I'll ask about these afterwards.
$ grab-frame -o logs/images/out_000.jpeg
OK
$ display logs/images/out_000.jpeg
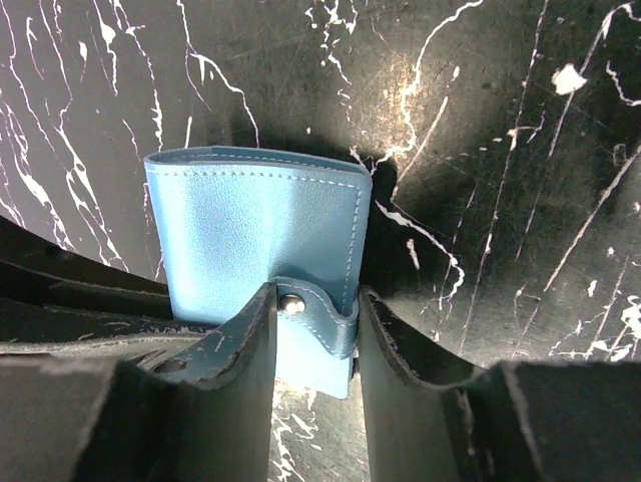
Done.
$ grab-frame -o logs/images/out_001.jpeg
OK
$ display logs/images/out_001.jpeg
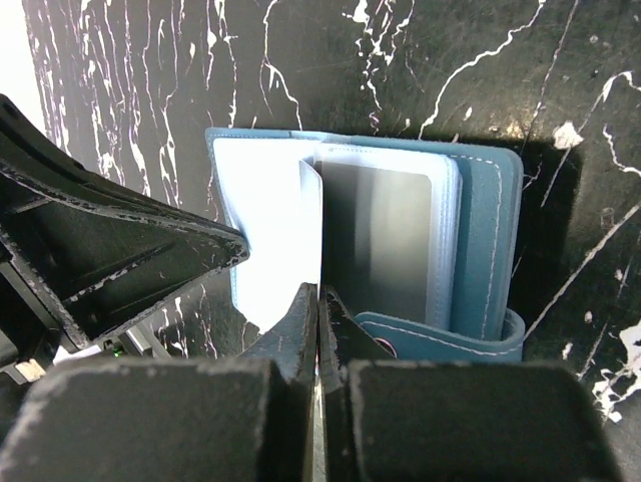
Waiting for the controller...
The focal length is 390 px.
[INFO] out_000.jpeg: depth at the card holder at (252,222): 0.132 m
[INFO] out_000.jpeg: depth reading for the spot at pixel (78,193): 0.227 m
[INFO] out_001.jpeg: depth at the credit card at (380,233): 0.131 m
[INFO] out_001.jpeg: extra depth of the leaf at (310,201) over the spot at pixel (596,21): 0.066 m
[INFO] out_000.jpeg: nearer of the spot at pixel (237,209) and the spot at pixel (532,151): the spot at pixel (532,151)
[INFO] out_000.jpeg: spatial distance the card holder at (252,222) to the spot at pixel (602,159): 0.101 m
